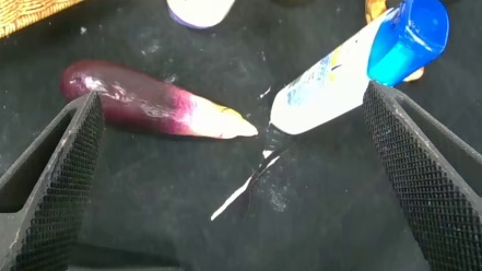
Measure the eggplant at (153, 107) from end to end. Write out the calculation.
True span ≈ 15.1 cm
Edges: (62, 75), (235, 136)
Span in pixels = √((235 − 62)² + (136 − 75)²) = 183 px
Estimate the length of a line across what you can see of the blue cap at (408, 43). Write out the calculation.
True span ≈ 3.7 cm
Edges: (388, 17), (424, 64)
Span in pixels = √((424 − 388)² + (64 − 17)²) = 59 px
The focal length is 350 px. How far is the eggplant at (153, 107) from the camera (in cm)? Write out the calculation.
Depth = focal length × true span ÷ span in pixels = 350 × 15.1 ÷ 183 = 28.9 cm
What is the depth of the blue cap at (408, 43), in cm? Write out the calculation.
Depth = focal length × true span ÷ span in pixels = 350 × 3.7 ÷ 59 = 21.9 cm
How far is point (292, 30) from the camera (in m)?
0.392
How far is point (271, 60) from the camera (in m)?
0.369
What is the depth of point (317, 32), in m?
0.402
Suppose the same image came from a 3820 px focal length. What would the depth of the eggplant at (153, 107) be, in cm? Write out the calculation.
Depth = focal length × true span ÷ span in pixels = 3820 × 15.1 ÷ 183 = 315.2 cm
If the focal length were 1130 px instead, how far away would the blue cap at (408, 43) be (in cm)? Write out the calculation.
Depth = focal length × true span ÷ span in pixels = 1130 × 3.7 ÷ 59 = 70.9 cm
